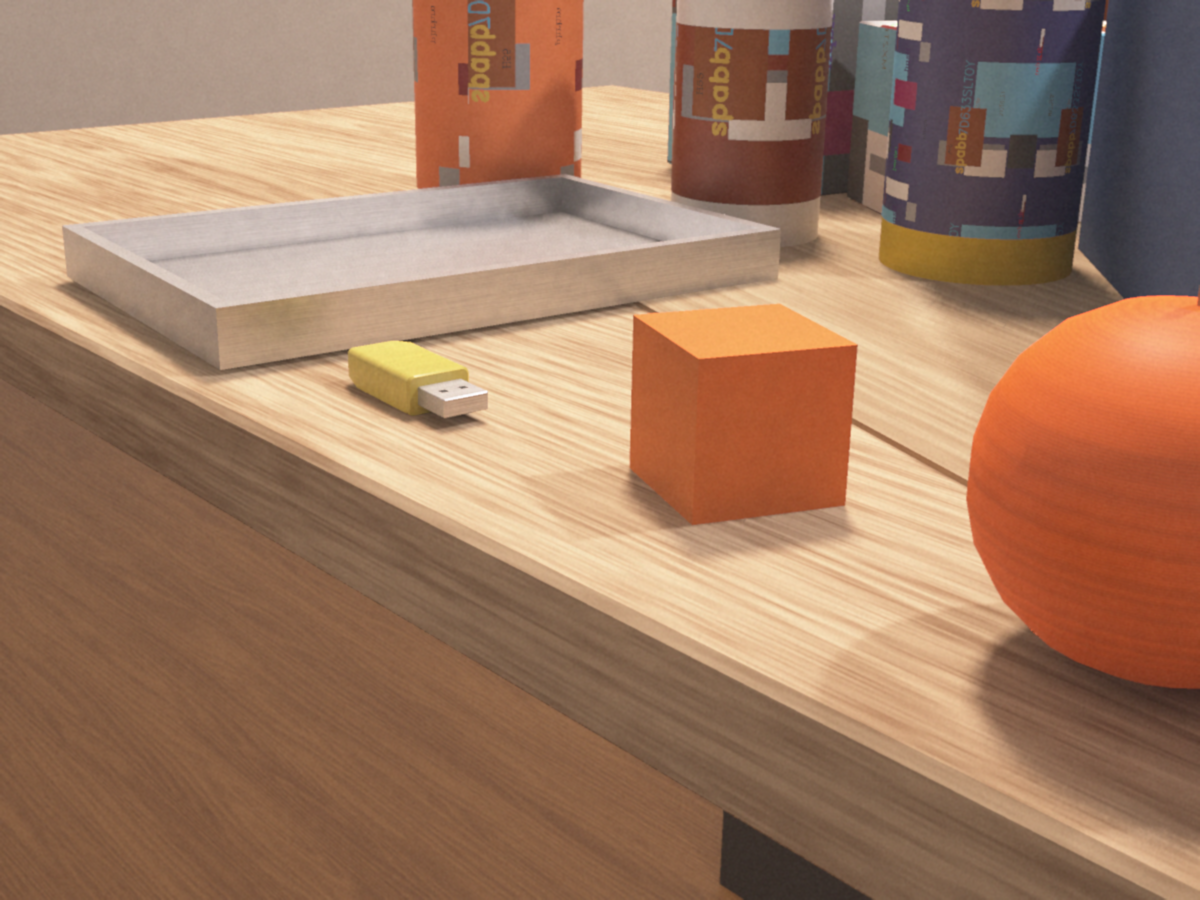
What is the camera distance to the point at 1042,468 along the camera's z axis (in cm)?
21.6

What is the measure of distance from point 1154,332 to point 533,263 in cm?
23.9

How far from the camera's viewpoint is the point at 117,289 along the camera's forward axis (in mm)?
437

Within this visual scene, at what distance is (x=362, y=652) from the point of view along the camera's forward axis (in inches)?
70.18

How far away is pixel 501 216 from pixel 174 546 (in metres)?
1.616

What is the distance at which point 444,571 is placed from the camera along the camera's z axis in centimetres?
30.0

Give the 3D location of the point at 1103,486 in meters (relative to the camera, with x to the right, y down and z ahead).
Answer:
(0.069, 0.005, 0.209)

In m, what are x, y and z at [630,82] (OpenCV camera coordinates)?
(0.076, -0.918, 3.790)

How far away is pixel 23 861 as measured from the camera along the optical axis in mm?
1385

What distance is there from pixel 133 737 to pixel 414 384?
1356 millimetres

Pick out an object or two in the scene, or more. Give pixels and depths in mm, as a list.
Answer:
- tray [405, 248]: 507 mm
- USB stick [414, 379]: 353 mm

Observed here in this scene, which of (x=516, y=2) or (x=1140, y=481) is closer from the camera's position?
(x=1140, y=481)

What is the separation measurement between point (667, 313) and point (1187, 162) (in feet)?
0.588

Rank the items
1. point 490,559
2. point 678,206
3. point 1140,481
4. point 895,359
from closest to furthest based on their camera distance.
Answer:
point 1140,481, point 490,559, point 895,359, point 678,206

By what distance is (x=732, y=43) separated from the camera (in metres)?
0.510

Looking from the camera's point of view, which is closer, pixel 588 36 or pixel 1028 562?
pixel 1028 562

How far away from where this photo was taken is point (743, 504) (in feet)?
0.980

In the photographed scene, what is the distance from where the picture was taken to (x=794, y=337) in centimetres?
30.0
